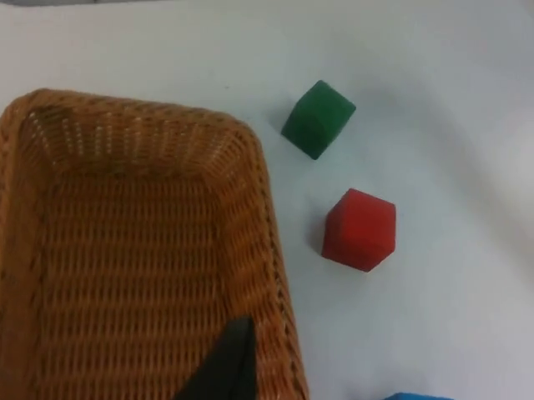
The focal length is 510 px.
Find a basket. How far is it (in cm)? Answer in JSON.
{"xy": [139, 237], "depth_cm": 40.9}
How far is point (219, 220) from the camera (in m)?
0.438
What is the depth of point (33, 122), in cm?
37.6
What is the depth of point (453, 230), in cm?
55.0
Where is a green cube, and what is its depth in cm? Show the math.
Position in the image: (319, 116)
Edges: (296, 145), (337, 92)
Size in pixels = √((337 - 296)² + (145 - 92)²) = 67 px
True size ≈ 6.7 cm
Depth = focal length × true size / size in pixels = 510 × 6.7 / 67 = 51.0 cm
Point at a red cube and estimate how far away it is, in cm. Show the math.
Position in the image: (359, 241)
Edges: (349, 265), (373, 197)
Size in pixels = √((373 - 349)² + (265 - 197)²) = 72 px
True size ≈ 6.6 cm
Depth = focal length × true size / size in pixels = 510 × 6.6 / 72 = 46.8 cm
